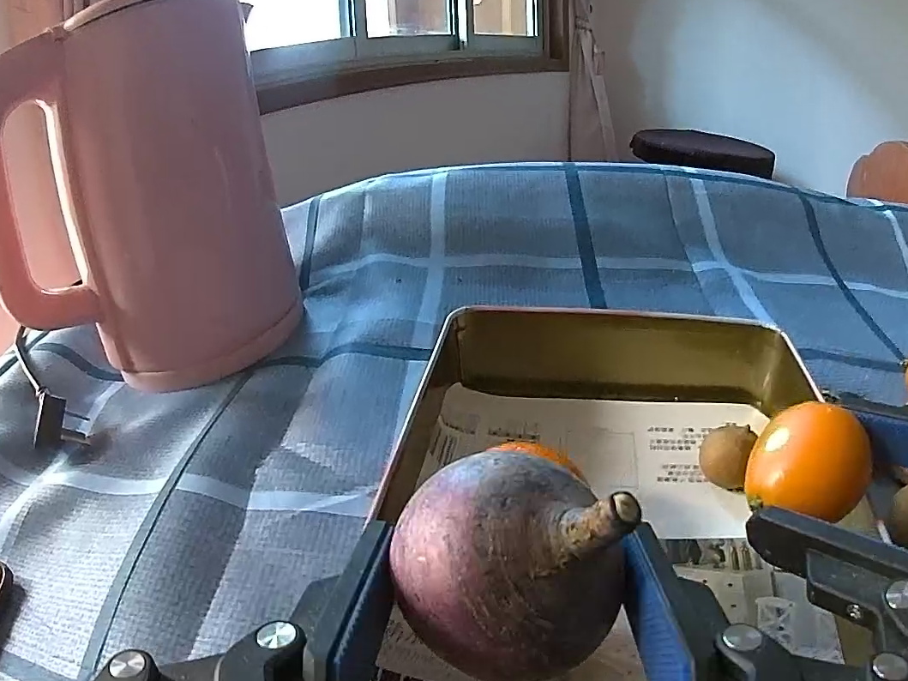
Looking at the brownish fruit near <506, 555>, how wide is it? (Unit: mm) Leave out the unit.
47
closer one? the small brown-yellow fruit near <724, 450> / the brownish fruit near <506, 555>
brownish fruit
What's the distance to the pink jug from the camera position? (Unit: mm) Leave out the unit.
180
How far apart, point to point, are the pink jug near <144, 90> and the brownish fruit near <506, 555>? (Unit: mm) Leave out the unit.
267
